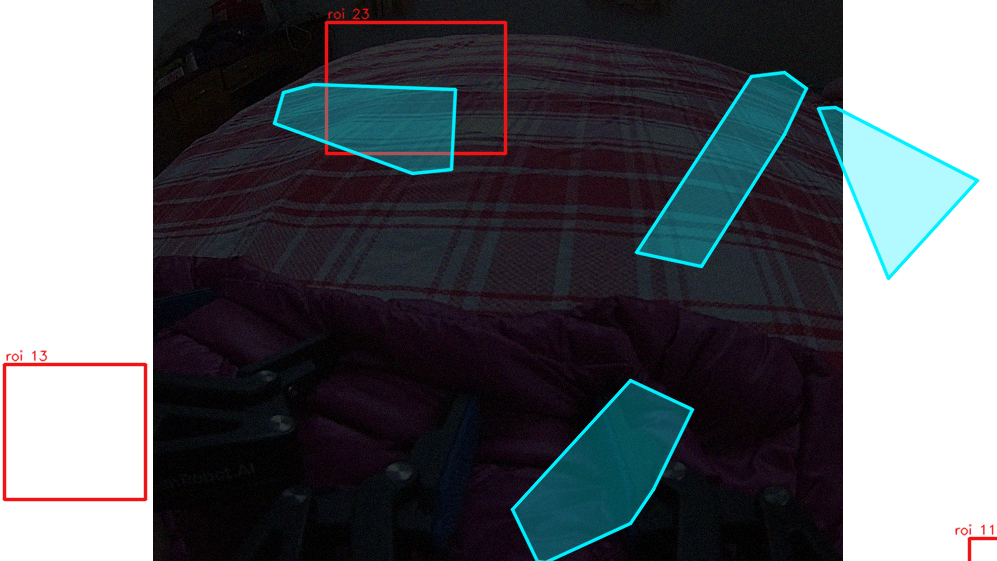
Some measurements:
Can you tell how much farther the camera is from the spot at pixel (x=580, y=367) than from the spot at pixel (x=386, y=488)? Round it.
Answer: Something like 5 cm.
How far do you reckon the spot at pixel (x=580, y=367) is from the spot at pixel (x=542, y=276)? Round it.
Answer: Approximately 6 cm.
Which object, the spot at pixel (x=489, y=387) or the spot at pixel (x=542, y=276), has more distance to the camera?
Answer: The spot at pixel (x=542, y=276) is further away.
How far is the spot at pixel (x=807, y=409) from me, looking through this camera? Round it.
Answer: The spot at pixel (x=807, y=409) sits about 8 cm away.
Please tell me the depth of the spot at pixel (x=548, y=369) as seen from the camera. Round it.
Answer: 11 cm, roughly.
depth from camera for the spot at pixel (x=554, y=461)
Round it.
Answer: Close to 10 cm.
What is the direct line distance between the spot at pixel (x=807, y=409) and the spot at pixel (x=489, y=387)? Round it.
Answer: Approximately 11 cm.
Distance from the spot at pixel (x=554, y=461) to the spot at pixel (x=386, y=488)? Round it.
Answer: 5 cm or so.
